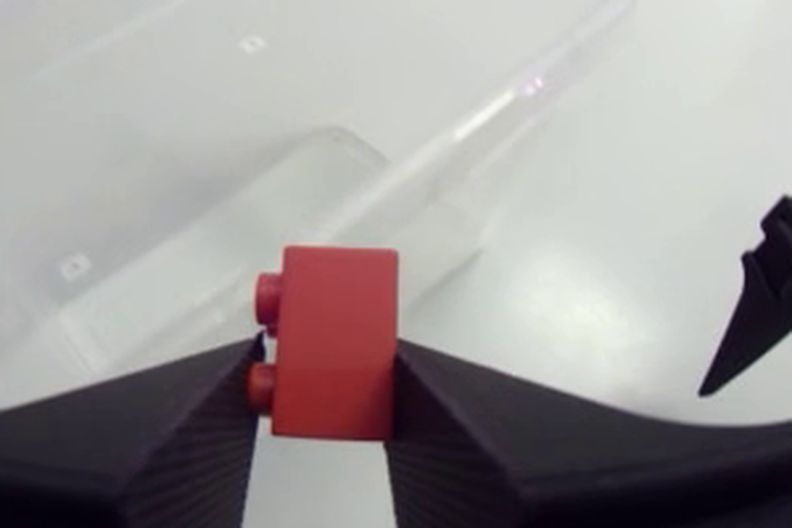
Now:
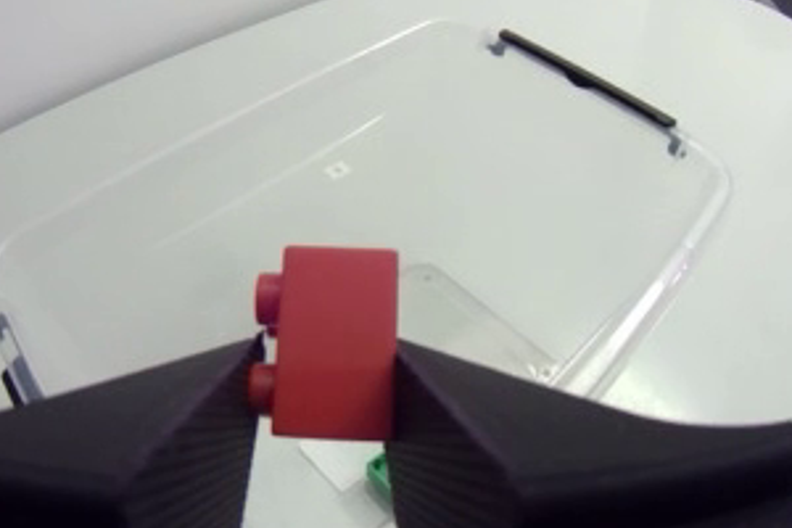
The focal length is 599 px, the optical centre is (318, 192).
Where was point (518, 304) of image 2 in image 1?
[432, 168]
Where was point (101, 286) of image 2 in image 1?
[11, 162]
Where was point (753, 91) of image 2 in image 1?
out of view
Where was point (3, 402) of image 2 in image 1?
out of view
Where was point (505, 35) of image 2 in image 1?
out of view
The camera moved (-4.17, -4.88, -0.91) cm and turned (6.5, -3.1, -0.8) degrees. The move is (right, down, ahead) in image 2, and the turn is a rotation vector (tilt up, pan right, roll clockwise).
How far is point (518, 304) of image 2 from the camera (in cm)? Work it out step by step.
Match in image 1: (432, 168)
Lens distortion: too large to triangulate
Estimated depth ~ 39.1 cm
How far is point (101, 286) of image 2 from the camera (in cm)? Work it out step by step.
Match in image 1: (11, 162)
Lens distortion: too large to triangulate
Estimated depth ~ 41.6 cm
